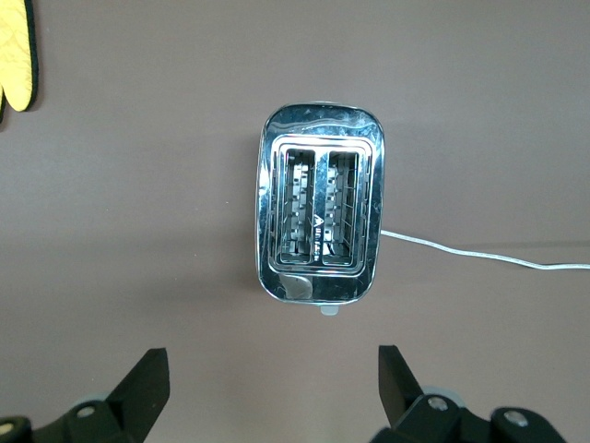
What is the distance that the fingertips are from the toaster? Reply in plain English. About 292 mm from the toaster.
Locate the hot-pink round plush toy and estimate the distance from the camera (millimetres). No hot-pink round plush toy in view, so I can't say.
